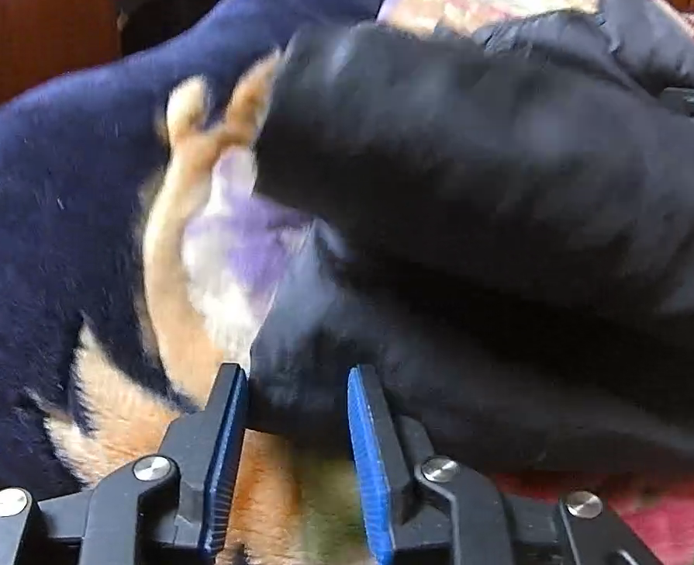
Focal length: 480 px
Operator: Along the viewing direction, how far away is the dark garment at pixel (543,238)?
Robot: 9.6 cm
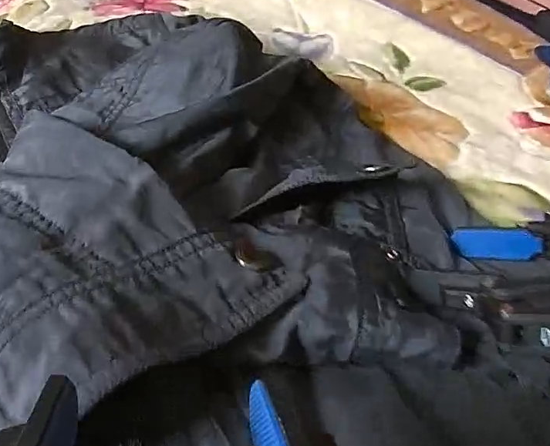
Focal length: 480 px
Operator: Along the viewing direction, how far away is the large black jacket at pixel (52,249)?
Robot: 18.9 cm
